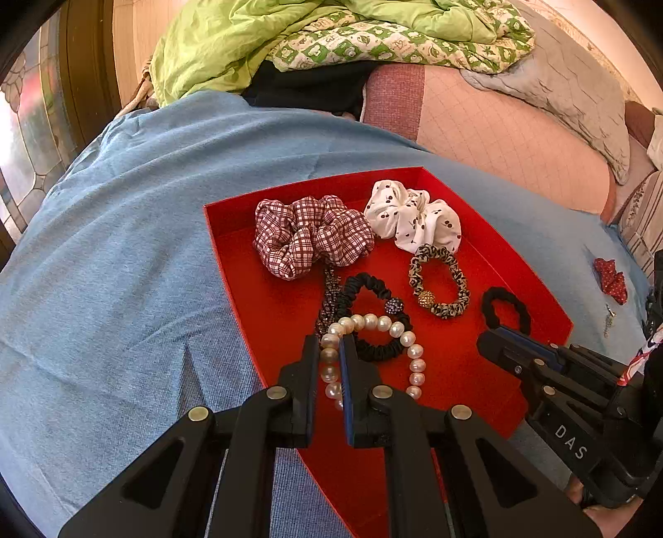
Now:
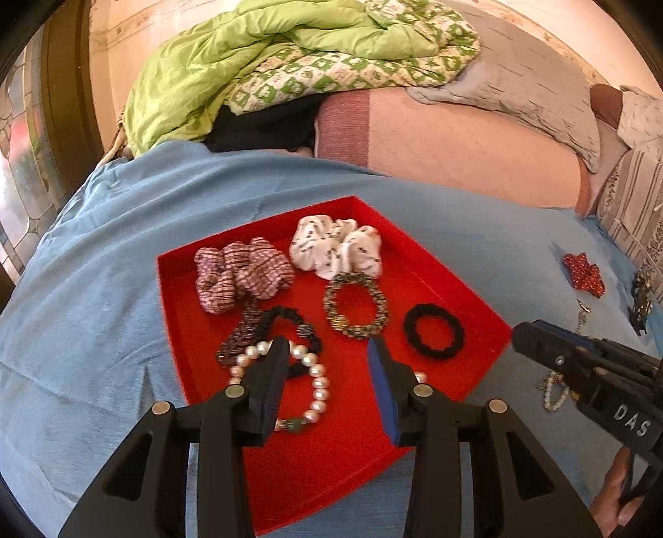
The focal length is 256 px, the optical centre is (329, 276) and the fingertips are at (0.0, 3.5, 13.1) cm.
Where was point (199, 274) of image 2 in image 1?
[259, 230]
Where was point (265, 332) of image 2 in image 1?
[349, 303]
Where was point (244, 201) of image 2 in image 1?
[296, 157]
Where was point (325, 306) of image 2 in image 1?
[411, 279]
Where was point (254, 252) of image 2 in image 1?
[330, 211]
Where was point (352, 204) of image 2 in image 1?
[419, 175]
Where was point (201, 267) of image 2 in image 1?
[263, 222]
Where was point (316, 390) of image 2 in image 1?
[413, 373]
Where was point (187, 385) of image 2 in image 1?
[259, 366]
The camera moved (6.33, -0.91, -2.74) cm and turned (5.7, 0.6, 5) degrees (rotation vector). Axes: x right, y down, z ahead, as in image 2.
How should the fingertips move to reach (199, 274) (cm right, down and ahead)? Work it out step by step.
Match in image 1: (259, 230)
Lens distortion: too large to triangulate
Estimated depth ≈ 21.2 cm
Right of the camera ≈ -11.9 cm
Down from the camera ≈ -0.2 cm
From the fingertips = (right, down, depth) - fingertips = (-11.9, -0.2, 21.2) - (0.0, 3.5, 13.1) = (-11.9, -3.7, 8.1) cm
Between the fingers? no
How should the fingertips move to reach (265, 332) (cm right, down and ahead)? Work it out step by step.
Match in image 1: (349, 303)
Lens distortion: small
With the camera's turn undone = (349, 303) rotated by (-5.7, -0.6, -5) degrees = (350, 327)
Shift in x = 350 - 265 = 85 px
Pixels from centre = 350 - 329 = 21 px
Depth = (focal length * move right - pixels from centre * move ahead) / shift = (256 * 6.33 - 21 * (-2.74)) / 85 = (1620.48 - (-57.54)) / 85 = 1678.02 / 85 = 19.7 cm
Right of the camera ≈ -5.2 cm
Down from the camera ≈ 4.5 cm
From the fingertips = (right, down, depth) - fingertips = (-5.2, 4.5, 19.7) - (0.0, 3.5, 13.1) = (-5.2, 1.0, 6.6) cm
Between the fingers? no
